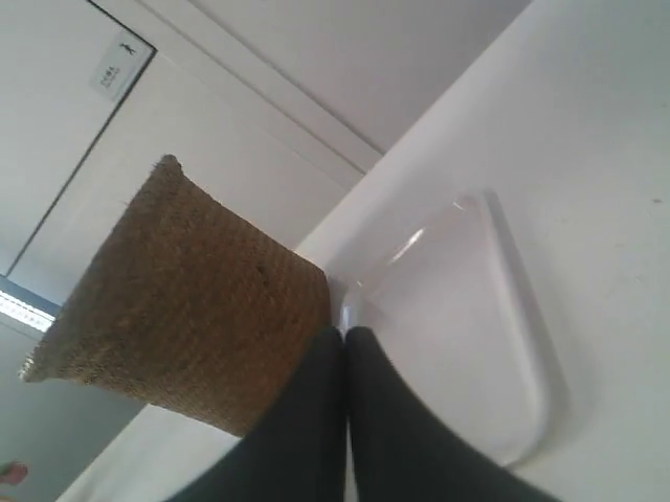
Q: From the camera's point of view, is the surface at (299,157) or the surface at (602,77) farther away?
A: the surface at (299,157)
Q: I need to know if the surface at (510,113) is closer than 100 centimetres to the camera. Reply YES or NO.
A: YES
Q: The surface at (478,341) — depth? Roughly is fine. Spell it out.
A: thirty-five centimetres
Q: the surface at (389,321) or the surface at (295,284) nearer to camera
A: the surface at (389,321)
